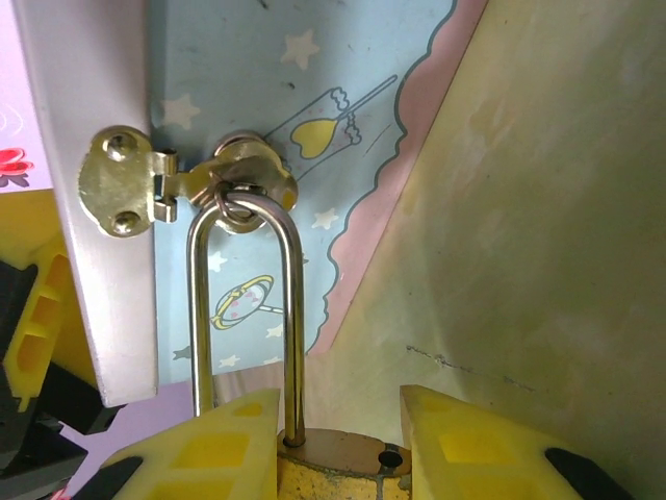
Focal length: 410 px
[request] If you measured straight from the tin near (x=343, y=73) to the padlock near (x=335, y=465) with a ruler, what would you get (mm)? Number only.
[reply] 74
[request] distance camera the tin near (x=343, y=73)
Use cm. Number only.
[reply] 7.8
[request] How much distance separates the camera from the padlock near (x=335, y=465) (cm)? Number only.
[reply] 7.5
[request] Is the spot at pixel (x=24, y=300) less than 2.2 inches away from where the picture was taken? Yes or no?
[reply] no
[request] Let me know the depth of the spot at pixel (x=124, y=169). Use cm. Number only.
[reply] 7.3
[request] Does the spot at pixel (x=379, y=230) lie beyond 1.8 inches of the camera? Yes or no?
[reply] yes
